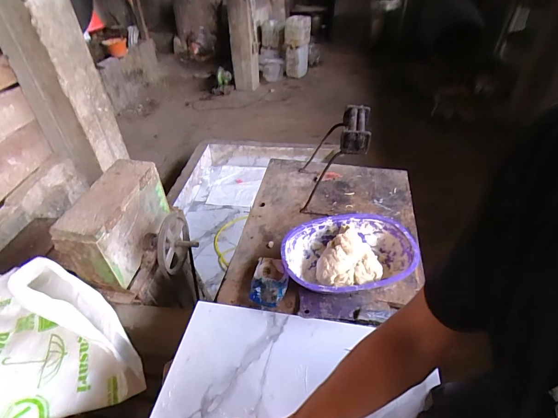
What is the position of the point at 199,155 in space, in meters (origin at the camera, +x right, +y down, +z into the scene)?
(-0.628, -0.420, 2.537)

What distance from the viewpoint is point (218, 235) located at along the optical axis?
6.772 feet

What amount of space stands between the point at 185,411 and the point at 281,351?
7.71 inches

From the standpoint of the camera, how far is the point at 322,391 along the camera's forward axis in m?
0.420

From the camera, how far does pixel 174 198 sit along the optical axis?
218.9 centimetres

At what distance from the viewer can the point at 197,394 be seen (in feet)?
1.903

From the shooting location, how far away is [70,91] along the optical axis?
4.887ft

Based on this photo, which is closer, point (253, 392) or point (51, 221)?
point (253, 392)

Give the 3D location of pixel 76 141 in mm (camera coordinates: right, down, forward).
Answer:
(-1048, -352, 1663)

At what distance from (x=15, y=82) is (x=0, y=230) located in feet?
2.308

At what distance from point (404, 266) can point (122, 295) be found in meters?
0.785

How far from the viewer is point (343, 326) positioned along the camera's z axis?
665mm

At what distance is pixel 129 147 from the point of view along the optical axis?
2.615 metres

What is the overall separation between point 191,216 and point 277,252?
1.424 meters

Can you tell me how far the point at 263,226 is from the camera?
2.974 ft

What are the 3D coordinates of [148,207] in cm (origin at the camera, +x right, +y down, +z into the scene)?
(-43.7, -0.5, 107.5)

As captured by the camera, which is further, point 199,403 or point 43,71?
point 43,71

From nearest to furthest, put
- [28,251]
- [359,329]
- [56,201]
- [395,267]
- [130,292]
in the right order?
[359,329]
[395,267]
[130,292]
[28,251]
[56,201]

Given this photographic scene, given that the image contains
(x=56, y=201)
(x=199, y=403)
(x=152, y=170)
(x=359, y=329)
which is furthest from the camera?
(x=56, y=201)

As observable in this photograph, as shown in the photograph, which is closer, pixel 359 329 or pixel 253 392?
pixel 253 392

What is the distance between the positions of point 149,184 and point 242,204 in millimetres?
1280

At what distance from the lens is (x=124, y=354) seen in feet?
2.823

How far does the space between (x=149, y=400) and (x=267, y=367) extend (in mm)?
581
